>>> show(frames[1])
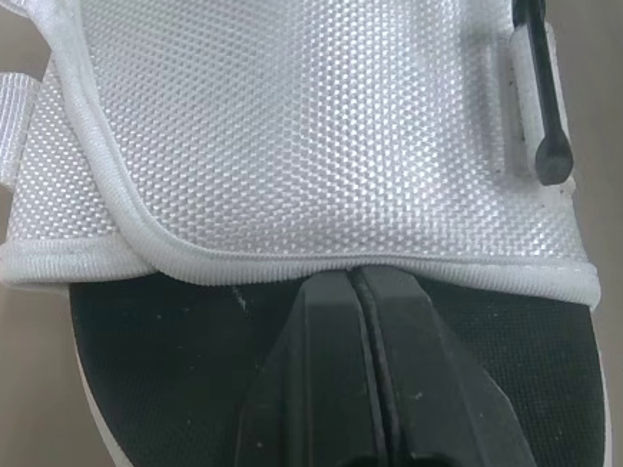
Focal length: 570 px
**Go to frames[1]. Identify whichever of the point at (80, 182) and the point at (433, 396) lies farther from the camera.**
the point at (80, 182)

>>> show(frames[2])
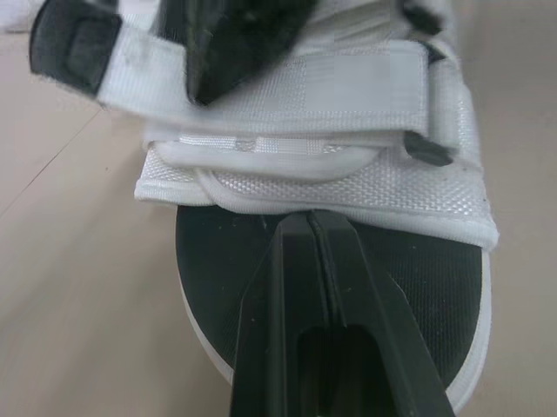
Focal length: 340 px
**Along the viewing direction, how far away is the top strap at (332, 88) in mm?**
roughly 91 millimetres

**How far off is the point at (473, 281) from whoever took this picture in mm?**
roughly 85 millimetres

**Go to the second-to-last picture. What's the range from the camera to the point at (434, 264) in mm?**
roughly 94 millimetres

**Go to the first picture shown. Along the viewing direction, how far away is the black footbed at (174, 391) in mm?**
roughly 95 millimetres

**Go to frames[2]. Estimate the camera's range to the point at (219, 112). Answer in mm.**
roughly 98 millimetres

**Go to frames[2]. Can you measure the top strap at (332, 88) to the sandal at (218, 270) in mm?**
roughly 61 millimetres

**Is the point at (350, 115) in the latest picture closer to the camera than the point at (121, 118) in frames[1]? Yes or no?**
yes

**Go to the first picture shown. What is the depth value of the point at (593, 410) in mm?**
roughly 94 millimetres

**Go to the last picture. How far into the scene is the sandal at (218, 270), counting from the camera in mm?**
roughly 101 millimetres

